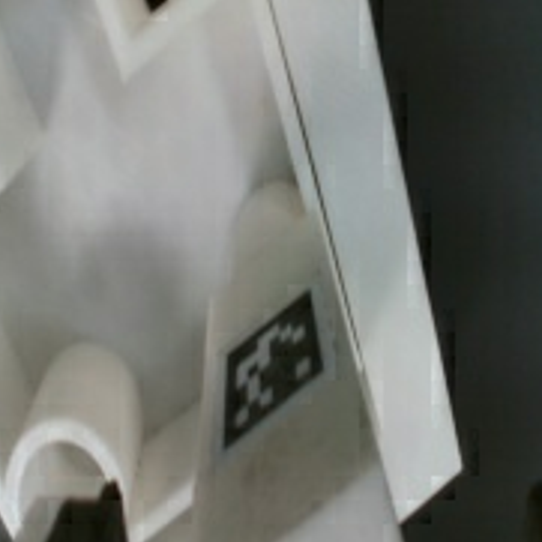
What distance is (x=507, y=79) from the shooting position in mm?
148

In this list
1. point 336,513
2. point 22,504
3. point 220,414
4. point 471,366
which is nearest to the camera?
point 336,513

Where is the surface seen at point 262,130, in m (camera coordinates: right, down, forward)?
(-0.003, -0.024, 0.145)

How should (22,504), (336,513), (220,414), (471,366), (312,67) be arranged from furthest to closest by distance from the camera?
(471,366)
(22,504)
(312,67)
(220,414)
(336,513)

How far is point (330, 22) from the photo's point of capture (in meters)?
0.113

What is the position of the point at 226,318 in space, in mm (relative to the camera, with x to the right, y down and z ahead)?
(-11, 7, 117)

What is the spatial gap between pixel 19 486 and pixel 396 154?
11.7cm

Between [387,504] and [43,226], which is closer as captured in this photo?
[387,504]

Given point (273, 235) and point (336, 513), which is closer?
point (336, 513)

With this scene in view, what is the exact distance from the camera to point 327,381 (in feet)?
0.271

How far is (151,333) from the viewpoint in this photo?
0.516ft

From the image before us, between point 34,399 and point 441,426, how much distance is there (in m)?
0.125

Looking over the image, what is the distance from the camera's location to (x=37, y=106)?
13.9 centimetres

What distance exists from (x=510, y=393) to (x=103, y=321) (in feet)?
0.479

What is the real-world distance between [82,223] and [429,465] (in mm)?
114

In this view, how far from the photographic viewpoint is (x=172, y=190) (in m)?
0.147

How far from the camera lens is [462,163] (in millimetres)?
153

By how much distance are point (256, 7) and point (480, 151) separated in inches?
3.30

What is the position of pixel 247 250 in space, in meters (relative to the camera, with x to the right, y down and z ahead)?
(-0.007, -0.003, 0.133)

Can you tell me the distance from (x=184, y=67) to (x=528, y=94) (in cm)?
10.8

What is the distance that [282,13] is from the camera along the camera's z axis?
112mm

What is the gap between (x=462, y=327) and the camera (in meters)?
0.166

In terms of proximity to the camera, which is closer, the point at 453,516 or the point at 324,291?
the point at 324,291
